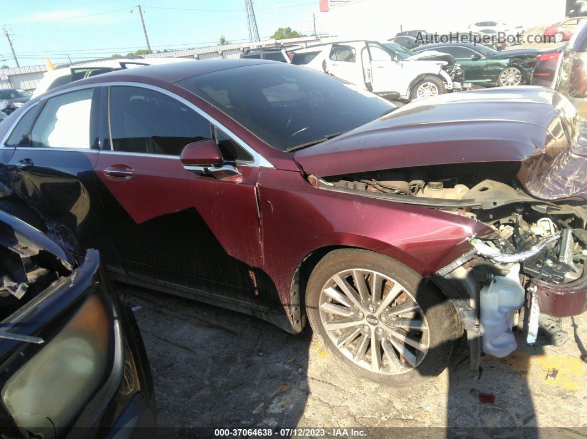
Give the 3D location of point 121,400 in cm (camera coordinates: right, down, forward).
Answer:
(-62, 65, 159)

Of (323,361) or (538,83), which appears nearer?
(323,361)

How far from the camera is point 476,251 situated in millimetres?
1944

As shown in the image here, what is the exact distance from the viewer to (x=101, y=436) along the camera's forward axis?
4.75 ft

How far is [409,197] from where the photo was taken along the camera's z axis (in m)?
2.12

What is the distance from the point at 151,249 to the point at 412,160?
1898 mm

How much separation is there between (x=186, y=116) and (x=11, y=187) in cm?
205

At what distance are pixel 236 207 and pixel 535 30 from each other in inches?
1557

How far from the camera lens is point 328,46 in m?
11.3

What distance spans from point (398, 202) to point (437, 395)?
3.46 feet

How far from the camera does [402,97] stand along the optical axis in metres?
11.0

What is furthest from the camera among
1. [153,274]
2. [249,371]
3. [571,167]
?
[153,274]

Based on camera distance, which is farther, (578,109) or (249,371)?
(578,109)

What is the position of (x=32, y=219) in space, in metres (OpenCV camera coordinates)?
(-2.20, 0.00, 3.74)

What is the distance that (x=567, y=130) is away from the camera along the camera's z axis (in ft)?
7.83

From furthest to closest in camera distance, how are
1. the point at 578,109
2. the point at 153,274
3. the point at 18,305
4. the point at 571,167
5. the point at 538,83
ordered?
the point at 538,83 → the point at 578,109 → the point at 153,274 → the point at 571,167 → the point at 18,305

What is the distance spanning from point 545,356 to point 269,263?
164 centimetres

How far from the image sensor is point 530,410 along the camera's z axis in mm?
2154

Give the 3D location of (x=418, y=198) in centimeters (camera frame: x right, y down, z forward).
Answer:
(59, -10, 211)

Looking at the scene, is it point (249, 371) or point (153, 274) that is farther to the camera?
point (153, 274)

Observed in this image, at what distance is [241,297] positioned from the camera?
2.79m

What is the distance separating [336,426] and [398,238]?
1.00 meters

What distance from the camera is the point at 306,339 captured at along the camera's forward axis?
2.91m
